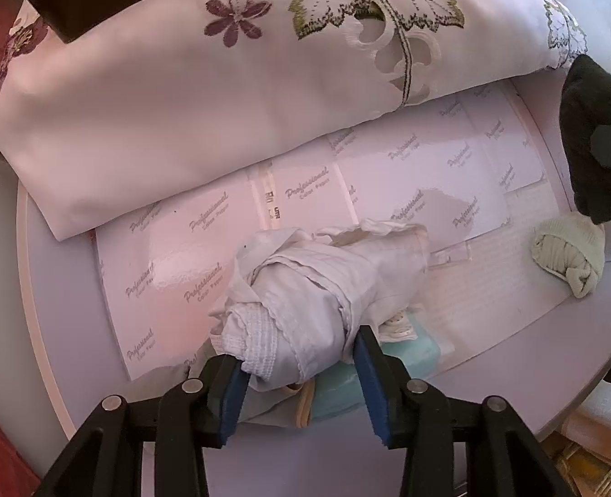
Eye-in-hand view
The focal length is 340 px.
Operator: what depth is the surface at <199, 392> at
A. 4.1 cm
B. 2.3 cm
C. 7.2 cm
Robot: C.
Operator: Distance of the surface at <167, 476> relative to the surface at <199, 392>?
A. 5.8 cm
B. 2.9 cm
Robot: B.
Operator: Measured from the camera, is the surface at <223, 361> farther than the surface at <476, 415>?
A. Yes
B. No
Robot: A.
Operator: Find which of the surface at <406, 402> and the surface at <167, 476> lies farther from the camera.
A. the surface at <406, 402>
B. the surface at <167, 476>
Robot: A.
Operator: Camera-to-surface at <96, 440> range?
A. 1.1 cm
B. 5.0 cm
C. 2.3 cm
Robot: B.
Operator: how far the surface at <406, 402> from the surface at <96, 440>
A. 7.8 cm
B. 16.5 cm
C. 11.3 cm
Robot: A.
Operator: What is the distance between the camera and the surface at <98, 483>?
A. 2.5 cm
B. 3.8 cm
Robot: B.
